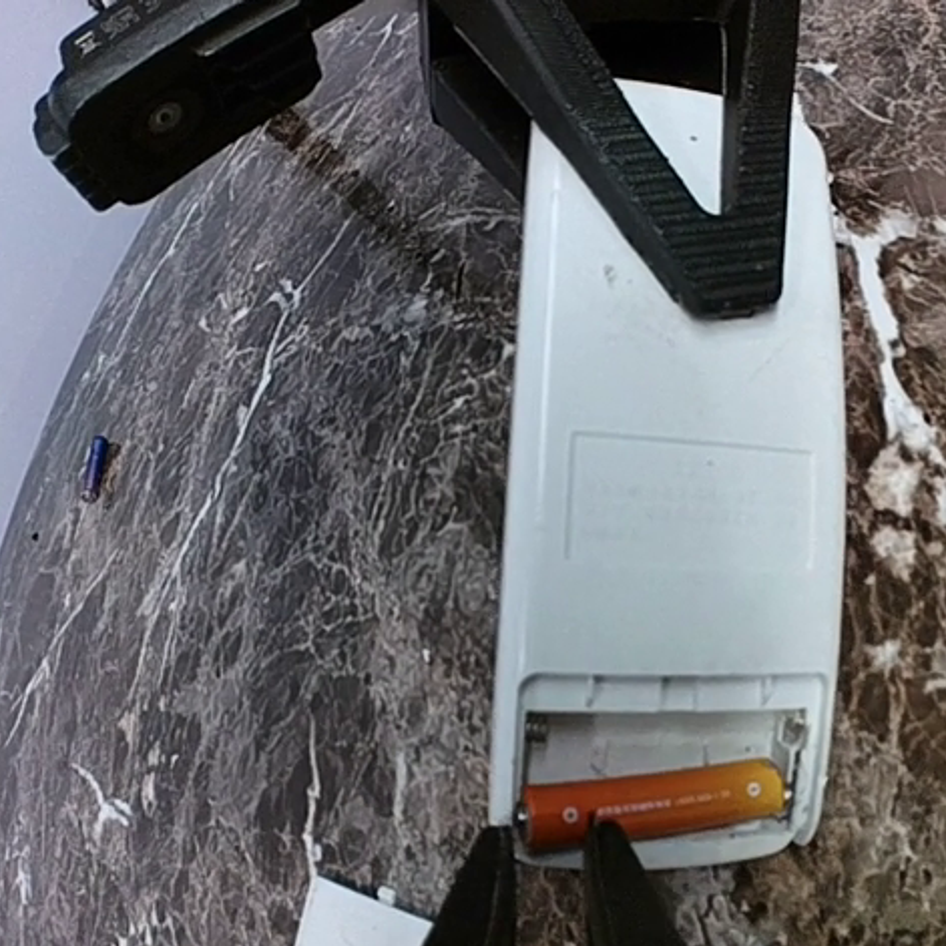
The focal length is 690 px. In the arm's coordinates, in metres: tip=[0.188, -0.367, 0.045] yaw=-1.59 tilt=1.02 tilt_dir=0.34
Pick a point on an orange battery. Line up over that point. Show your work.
Orange battery: at (679, 802)
Where the gripper would land: (552, 850)
Error right in the image: about 0.017 m
Error up in the image: about 0.006 m
Image right, in the arm's axes = (cos(yaw), sin(yaw)) = (cos(-1.59), sin(-1.59)) = (-0.019, -1.000)
Image up, in the arm's axes = (-sin(yaw), cos(yaw)) = (1.000, -0.019)
Move = error right * image right + error up * image up = 0.017 * (-0.019, -1.000) + 0.006 * (1.000, -0.019) = (0.006, -0.017) m
Goal = tip + move = (0.188, -0.367) + (0.006, -0.017) = (0.194, -0.384) m
Distance to move = sqrt(0.006^2 + (-0.017)^2) = 0.018 m
Already lined up (within 0.02 m)? 0.018 < 0.02, so yes
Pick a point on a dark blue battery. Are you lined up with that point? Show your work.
Dark blue battery: at (99, 452)
Where the gripper would land: (552, 850)
Error right in the image: about -0.316 m
Error up in the image: about 0.190 m
Image right, in the arm's axes = (cos(yaw), sin(yaw)) = (cos(-1.59), sin(-1.59)) = (-0.019, -1.000)
Image up, in the arm's axes = (-sin(yaw), cos(yaw)) = (1.000, -0.019)
Move = error right * image right + error up * image up = -0.316 * (-0.019, -1.000) + 0.190 * (1.000, -0.019) = (0.196, 0.312) m
Goal = tip + move = (0.188, -0.367) + (0.196, 0.312) = (0.384, -0.055) m
Distance to move = sqrt(0.196^2 + 0.312^2) = 0.368 m
Lined up (within 0.02 m)? 0.368 >= 0.02, so no
